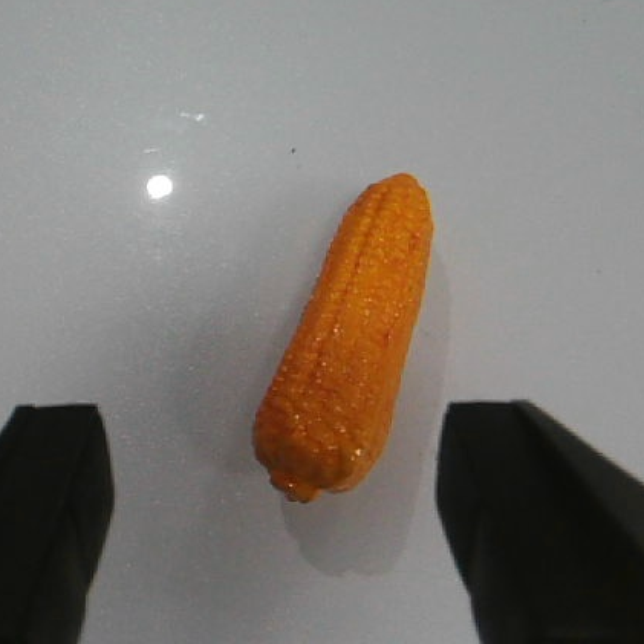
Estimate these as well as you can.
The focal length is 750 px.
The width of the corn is 4.1 cm.
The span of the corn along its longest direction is 13.1 cm.
